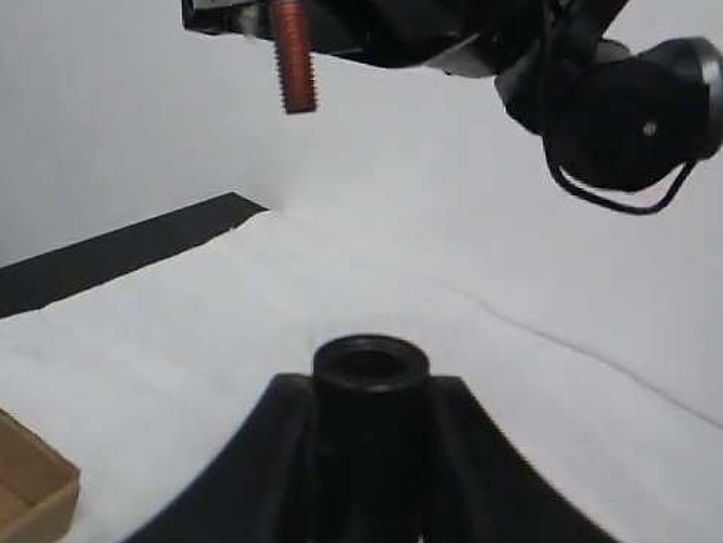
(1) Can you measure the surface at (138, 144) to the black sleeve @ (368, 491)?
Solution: 96.7 cm
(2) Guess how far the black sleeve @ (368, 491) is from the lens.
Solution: 10.8 cm
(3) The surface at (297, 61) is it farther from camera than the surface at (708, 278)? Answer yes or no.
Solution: no
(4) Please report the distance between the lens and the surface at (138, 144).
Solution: 99.9 cm
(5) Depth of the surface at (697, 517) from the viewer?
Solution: 61.2 cm
